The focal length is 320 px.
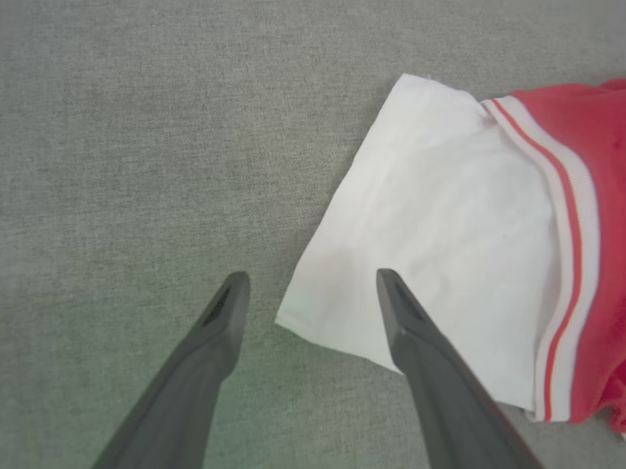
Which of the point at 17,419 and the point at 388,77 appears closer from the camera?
the point at 17,419

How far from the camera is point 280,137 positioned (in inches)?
5.78

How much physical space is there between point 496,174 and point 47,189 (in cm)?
19.3

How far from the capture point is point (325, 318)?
136 millimetres

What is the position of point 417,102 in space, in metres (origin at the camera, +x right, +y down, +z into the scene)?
(0.050, -0.064, 0.152)

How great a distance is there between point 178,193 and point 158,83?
0.176 ft

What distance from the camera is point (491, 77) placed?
0.172 meters

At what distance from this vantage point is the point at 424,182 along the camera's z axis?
0.467ft

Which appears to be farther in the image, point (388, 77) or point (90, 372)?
point (388, 77)

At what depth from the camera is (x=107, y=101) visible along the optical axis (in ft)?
0.454

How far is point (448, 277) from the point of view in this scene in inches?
5.42

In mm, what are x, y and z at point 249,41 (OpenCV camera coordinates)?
(-31, -95, 153)

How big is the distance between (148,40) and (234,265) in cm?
11.4

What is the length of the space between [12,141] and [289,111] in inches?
4.68

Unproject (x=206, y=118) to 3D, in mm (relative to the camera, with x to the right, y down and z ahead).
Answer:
(-48, -52, 143)

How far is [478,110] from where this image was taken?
0.154m

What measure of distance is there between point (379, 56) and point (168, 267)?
145 millimetres

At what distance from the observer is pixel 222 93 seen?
14.6 cm

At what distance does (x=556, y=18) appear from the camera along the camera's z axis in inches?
7.60

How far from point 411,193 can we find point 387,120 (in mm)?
38
